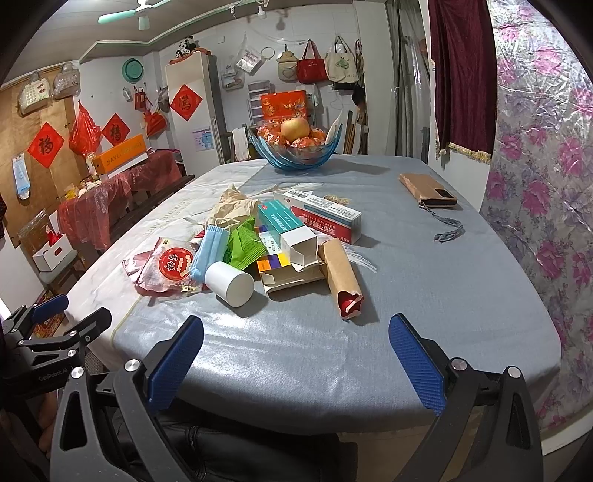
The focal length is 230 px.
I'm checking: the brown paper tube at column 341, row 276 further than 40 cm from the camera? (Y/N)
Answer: N
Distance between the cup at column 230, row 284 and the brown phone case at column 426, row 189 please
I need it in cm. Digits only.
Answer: 39.8
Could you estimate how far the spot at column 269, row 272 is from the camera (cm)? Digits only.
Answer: 24.7
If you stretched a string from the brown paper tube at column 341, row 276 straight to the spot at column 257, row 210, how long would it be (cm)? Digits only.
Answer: 17.5
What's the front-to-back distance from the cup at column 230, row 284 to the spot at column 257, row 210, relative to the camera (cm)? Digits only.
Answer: 11.4
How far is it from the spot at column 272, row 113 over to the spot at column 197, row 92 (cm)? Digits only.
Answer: 90.2
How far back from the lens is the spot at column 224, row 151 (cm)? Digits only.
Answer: 232.0
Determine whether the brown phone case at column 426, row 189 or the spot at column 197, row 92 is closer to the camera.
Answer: brown phone case at column 426, row 189
